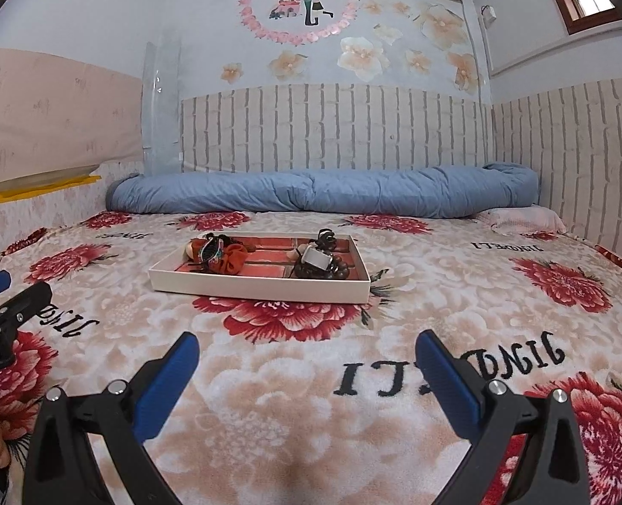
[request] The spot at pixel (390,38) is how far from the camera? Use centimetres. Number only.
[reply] 106.3
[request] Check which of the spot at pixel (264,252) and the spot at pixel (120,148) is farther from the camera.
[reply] spot at pixel (120,148)
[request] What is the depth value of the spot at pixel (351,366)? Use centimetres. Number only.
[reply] 23.7
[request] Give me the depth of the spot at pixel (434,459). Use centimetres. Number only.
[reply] 12.3
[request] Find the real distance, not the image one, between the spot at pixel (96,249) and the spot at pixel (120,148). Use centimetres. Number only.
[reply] 88.7
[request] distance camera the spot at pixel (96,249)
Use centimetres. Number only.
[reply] 53.4
